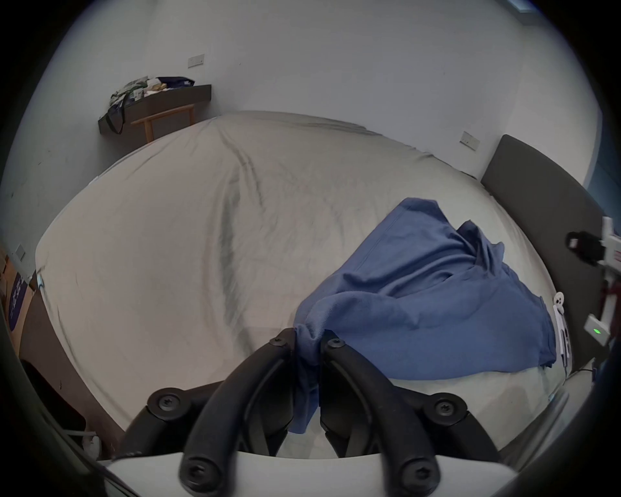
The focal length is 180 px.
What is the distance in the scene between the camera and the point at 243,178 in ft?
1.127

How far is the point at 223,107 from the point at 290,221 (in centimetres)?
149.0

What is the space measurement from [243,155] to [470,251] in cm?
57.4

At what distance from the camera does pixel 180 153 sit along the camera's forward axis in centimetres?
42.5

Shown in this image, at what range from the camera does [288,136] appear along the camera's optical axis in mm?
608

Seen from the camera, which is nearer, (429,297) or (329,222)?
(429,297)

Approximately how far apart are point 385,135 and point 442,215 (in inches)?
40.99

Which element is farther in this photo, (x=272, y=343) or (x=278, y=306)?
(x=278, y=306)

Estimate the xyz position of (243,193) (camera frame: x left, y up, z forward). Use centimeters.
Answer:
(12.2, 10.1, 30.8)

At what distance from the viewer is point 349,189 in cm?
37.6

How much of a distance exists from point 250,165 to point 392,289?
0.390 m

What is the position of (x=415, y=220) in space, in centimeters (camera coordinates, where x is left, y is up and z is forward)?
(-20.8, 5.8, 32.5)

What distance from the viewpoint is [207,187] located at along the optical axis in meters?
0.309

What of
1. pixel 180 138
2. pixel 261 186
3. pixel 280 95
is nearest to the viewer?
pixel 261 186

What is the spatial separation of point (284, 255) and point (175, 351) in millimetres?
169

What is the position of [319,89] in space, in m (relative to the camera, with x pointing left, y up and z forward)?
(-0.055, 1.066, 0.918)

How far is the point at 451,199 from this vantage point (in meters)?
0.493

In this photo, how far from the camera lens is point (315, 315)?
0.114m

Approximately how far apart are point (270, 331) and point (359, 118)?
1.345 meters

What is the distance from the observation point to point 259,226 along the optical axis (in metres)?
0.257

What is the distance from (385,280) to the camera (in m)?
0.210

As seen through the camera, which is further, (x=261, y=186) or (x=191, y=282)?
(x=261, y=186)

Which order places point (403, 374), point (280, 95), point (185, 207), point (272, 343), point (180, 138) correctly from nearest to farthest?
point (272, 343) < point (403, 374) < point (185, 207) < point (180, 138) < point (280, 95)
